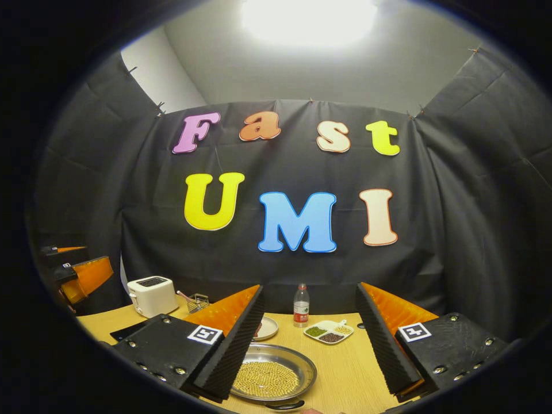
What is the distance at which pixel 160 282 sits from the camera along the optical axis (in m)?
0.595

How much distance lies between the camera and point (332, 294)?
699mm

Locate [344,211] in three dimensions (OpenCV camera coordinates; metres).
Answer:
(0.311, 0.022, 0.796)

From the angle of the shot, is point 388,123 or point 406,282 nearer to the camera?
point 406,282

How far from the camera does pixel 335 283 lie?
0.711 metres

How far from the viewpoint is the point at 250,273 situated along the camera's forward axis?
77.3cm

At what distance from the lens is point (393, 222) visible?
0.734m

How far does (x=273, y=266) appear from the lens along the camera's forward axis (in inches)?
30.34

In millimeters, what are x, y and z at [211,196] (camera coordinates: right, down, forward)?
(-326, -58, 894)

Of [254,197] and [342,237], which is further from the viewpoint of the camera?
[254,197]

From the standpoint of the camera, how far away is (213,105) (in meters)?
1.078

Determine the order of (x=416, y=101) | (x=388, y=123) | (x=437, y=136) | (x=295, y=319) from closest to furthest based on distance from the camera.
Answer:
(x=295, y=319) < (x=437, y=136) < (x=388, y=123) < (x=416, y=101)

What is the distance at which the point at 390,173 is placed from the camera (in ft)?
2.663

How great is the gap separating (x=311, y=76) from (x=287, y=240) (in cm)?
225.6

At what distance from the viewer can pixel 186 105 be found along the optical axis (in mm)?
1798

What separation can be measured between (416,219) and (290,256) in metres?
0.650

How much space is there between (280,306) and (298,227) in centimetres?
41.6

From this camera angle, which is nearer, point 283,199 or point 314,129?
point 283,199

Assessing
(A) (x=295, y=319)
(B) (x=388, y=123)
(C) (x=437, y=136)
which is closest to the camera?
(A) (x=295, y=319)

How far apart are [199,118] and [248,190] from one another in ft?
2.336

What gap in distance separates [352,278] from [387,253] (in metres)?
0.205

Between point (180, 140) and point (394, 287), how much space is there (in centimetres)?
148.1

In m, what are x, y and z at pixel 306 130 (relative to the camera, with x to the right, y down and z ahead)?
(0.159, -0.491, 0.954)
